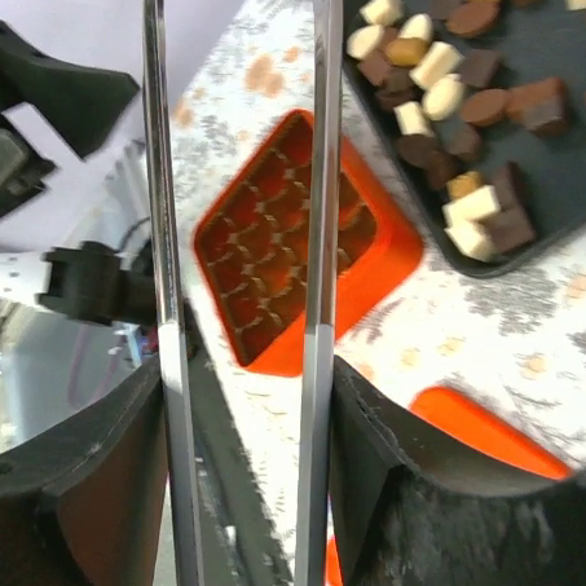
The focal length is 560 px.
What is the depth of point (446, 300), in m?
0.424
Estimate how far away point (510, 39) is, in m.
0.428
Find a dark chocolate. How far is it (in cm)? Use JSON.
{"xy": [480, 65], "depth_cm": 42.3}
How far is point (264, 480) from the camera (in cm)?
52.3
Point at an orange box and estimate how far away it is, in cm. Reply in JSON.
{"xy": [251, 232], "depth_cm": 54.7}
